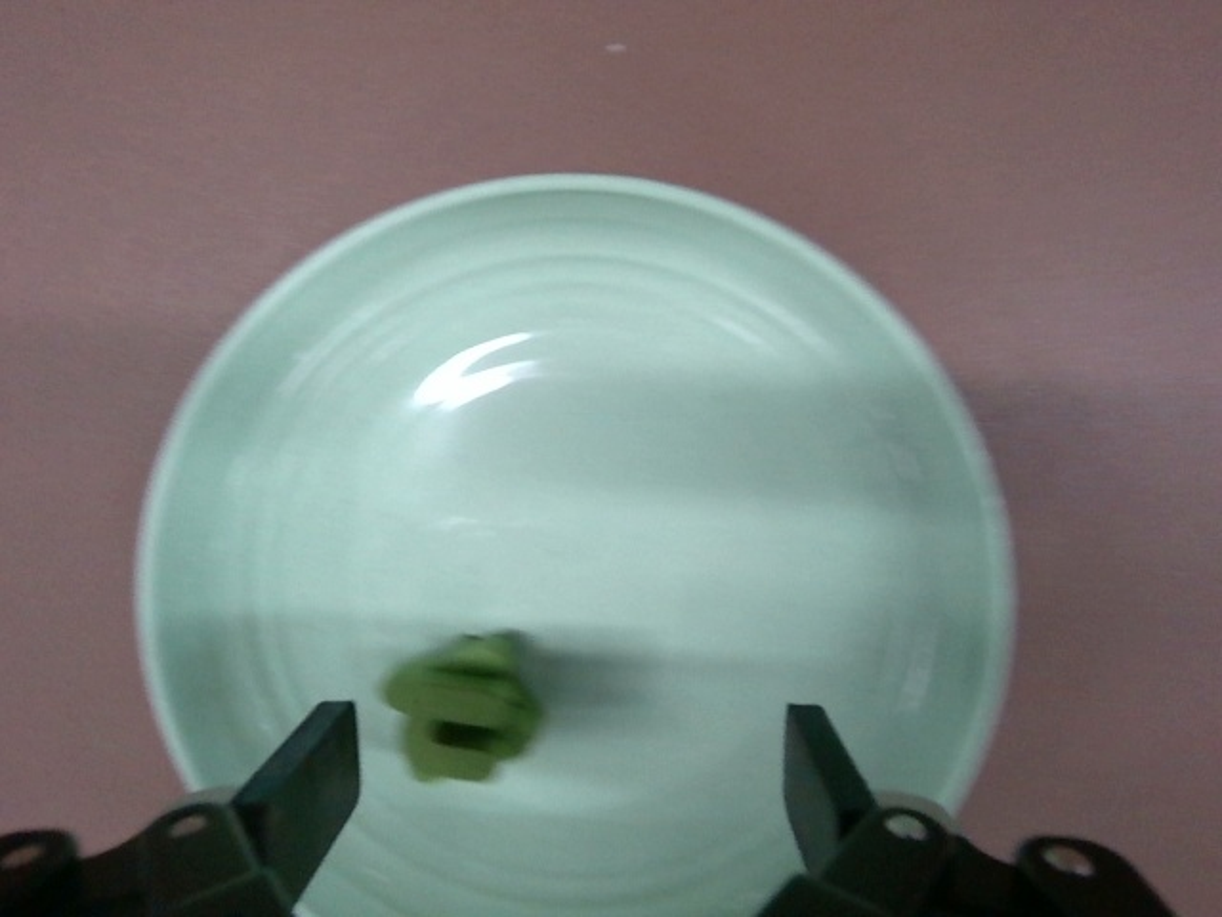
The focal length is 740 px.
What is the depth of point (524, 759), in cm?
19.8
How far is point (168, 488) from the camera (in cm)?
16.7
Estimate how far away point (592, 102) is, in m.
0.181
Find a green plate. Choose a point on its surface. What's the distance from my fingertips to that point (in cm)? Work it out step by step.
Where the fingertips would meet: at (570, 746), depth ≈ 16.4 cm
Green plate: at (592, 415), depth ≈ 18.6 cm
Forward = object depth − fingertip depth = 18.6 − 16.4 = 2.2 cm
Right of the fingertips ≈ 0.4 cm
Down from the fingertips ≈ -7.5 cm
Total distance = √(forward² + right² + down²) = √(2.2² + 0.4² + (-7.5)²) = 7.8 cm
